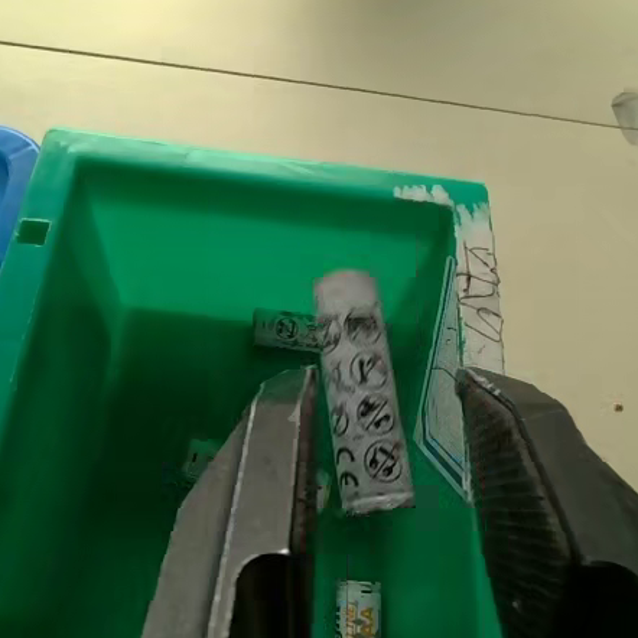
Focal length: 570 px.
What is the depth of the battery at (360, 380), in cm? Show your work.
True size ~ 5.8 cm
Opposite edges: (345, 271), (378, 509)
Size in the image = sqrt((378 - 345)**2 + (509 - 271)**2) = 240 px
Distance from the camera = focal length * true size / size in the image = 570 * 5.8 / 240 = 13.8 cm
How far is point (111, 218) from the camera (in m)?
0.164
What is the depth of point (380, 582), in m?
0.172
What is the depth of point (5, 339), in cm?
12.8
